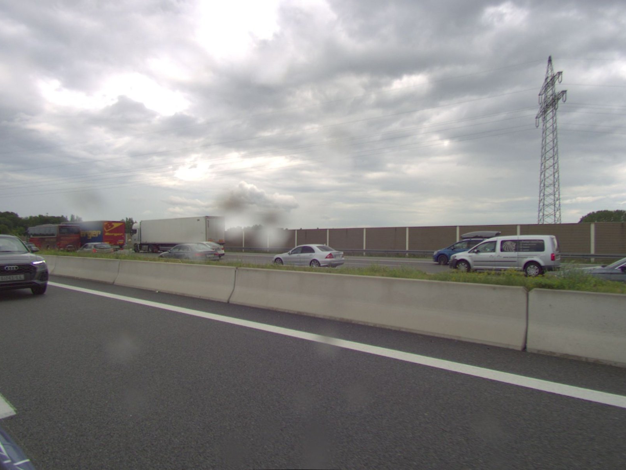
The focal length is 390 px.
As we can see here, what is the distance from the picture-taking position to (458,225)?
36.3 metres

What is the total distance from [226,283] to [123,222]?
4198 centimetres

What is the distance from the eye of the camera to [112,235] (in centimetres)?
4460

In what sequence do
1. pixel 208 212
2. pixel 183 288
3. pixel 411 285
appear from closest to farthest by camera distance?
1. pixel 411 285
2. pixel 183 288
3. pixel 208 212

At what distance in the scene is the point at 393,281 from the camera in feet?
21.1

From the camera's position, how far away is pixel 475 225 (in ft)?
116

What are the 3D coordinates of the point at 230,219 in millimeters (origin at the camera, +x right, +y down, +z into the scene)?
(-8939, -1578, 41810)

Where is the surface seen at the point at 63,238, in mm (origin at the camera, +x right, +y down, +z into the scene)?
(-28339, 383, 43383)

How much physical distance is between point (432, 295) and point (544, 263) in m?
14.0

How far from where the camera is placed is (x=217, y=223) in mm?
40388

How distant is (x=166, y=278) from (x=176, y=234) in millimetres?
34821

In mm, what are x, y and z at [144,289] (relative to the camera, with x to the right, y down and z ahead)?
(-4917, 1528, 11190)

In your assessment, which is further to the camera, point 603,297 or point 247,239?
point 247,239

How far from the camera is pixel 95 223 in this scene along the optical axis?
150ft

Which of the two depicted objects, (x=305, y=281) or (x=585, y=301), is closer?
(x=585, y=301)

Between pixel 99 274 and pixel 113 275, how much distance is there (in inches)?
41.4

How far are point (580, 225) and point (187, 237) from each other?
36098 mm

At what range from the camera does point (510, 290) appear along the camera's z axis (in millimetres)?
5375

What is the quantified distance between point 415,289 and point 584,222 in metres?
30.7

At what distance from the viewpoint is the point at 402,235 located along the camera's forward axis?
39903 mm

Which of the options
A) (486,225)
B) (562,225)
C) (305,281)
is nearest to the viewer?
(305,281)

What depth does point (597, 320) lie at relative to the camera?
15.5ft

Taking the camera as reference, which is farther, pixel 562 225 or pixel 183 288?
pixel 562 225
